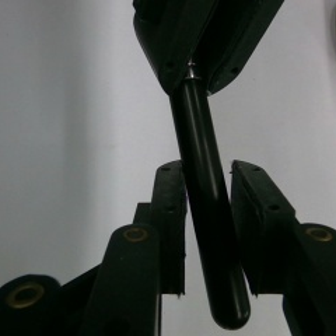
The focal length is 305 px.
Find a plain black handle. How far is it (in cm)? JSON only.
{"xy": [196, 126], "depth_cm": 9.1}
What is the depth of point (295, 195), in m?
0.240
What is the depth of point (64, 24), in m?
0.174
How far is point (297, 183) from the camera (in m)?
0.243
